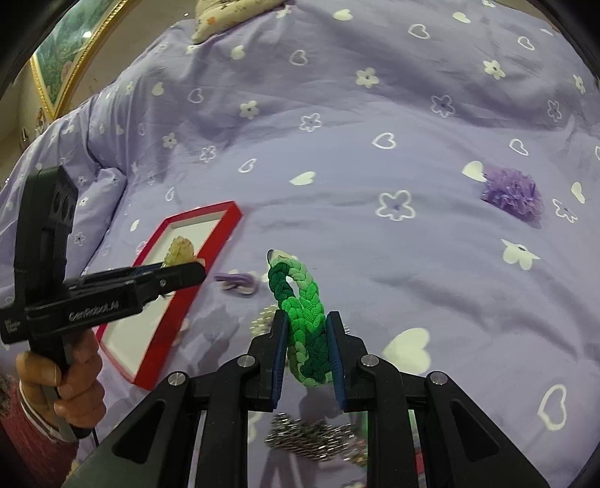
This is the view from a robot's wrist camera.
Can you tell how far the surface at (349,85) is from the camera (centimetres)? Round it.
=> 33 centimetres
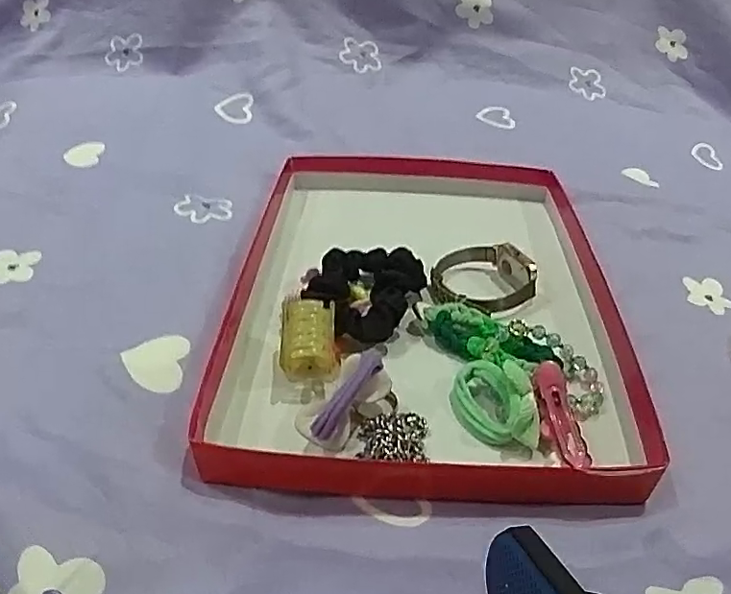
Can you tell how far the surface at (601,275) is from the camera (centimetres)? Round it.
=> 34 centimetres
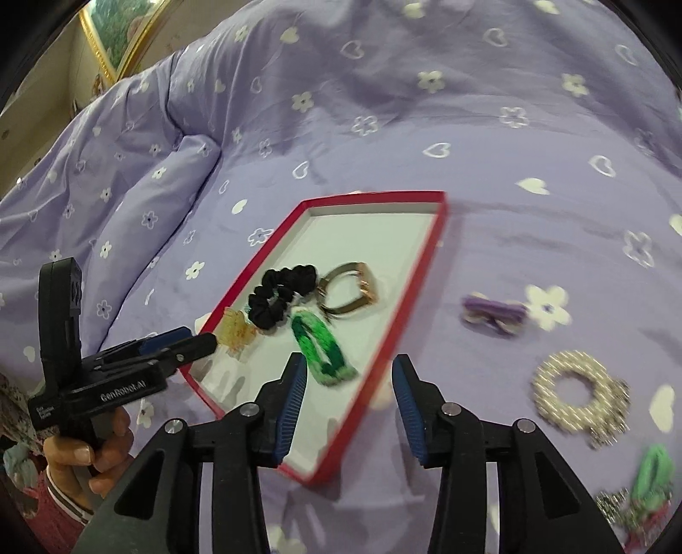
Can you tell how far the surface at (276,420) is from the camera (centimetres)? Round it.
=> 8 centimetres
